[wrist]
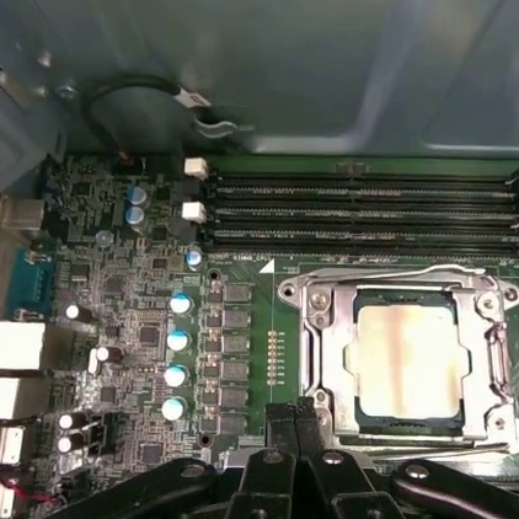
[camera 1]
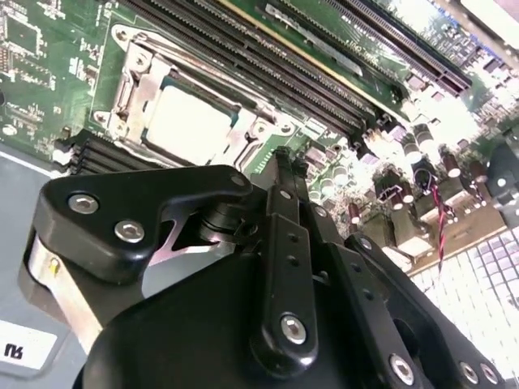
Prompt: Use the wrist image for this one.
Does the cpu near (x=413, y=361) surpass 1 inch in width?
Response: Yes

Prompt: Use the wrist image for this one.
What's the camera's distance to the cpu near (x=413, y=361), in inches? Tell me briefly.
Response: 7.5 inches.

